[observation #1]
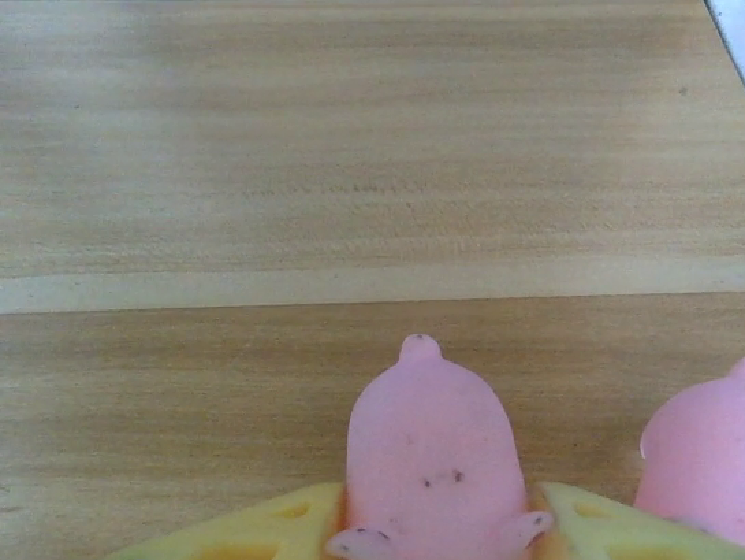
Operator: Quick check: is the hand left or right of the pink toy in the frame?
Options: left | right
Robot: left
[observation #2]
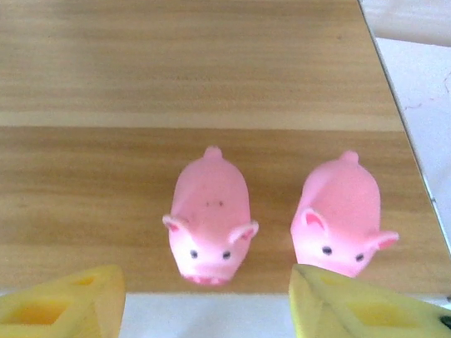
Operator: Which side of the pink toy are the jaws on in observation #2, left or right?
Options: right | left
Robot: left
